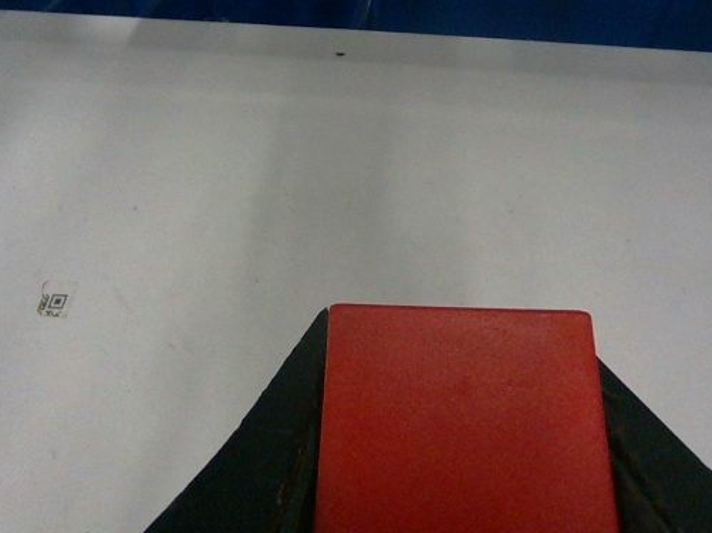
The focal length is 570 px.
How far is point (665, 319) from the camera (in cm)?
28.4
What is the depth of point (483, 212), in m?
0.321
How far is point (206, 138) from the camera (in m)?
0.353
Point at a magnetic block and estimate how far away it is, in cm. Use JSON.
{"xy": [464, 412], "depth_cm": 7.2}
